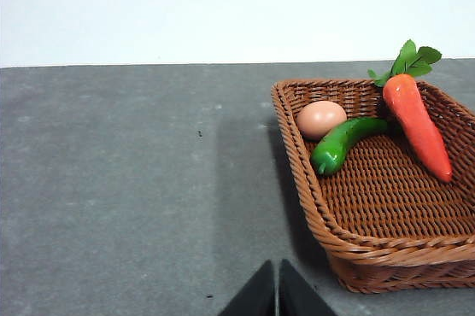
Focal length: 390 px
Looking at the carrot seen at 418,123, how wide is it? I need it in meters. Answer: 0.029 m.
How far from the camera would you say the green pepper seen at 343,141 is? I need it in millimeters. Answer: 383 mm.
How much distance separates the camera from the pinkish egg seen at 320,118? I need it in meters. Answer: 0.419 m.
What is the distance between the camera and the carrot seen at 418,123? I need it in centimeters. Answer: 40.3 cm.
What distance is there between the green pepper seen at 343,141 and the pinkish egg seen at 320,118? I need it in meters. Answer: 0.050 m.
